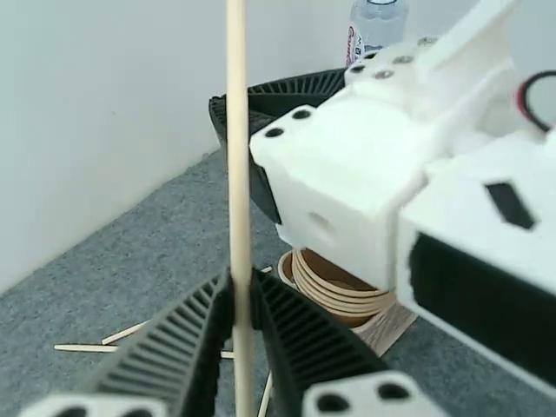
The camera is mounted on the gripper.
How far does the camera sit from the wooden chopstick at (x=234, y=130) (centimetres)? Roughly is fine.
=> The wooden chopstick at (x=234, y=130) sits about 12 centimetres away.
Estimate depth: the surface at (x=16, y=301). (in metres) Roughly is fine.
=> 0.42 metres from the camera.
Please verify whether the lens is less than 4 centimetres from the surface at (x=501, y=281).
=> no
